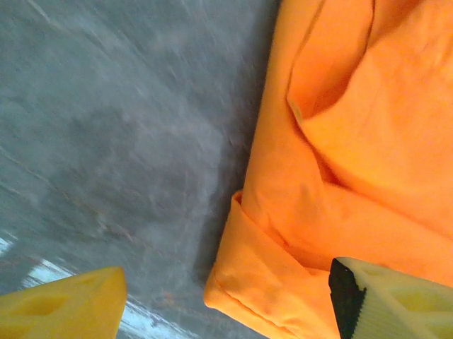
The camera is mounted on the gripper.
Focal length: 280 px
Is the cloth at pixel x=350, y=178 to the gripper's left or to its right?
Right!
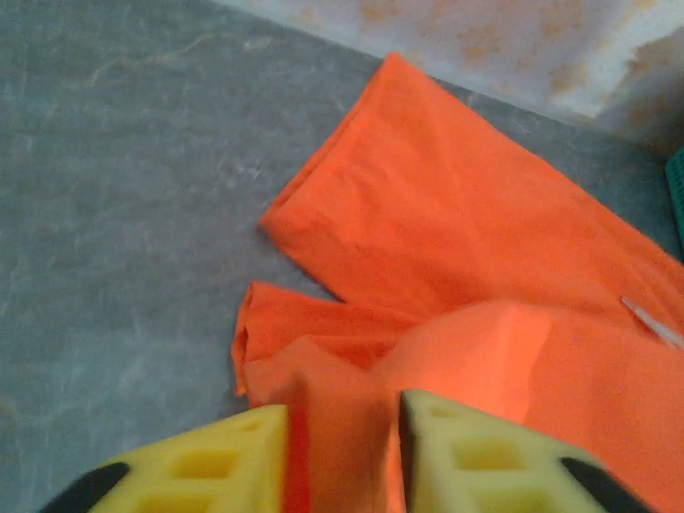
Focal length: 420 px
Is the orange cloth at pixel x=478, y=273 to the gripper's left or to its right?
Right!
